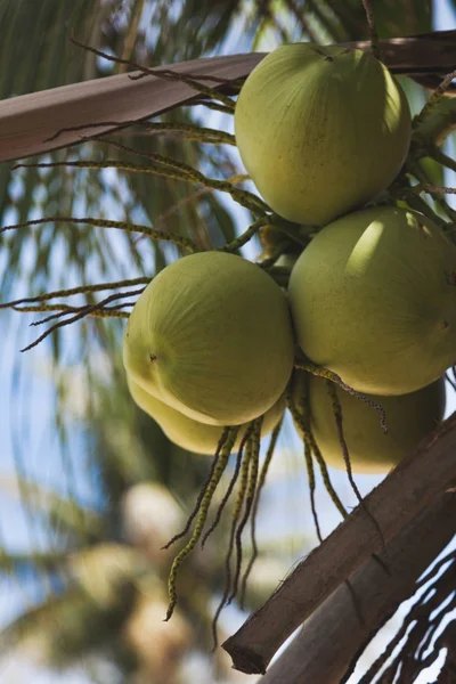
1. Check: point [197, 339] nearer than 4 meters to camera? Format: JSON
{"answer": true}
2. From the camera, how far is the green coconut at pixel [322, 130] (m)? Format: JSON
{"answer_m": 1.7}
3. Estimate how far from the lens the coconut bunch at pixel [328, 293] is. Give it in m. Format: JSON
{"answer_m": 1.7}
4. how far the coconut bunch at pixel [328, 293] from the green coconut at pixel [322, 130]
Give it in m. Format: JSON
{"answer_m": 0.2}
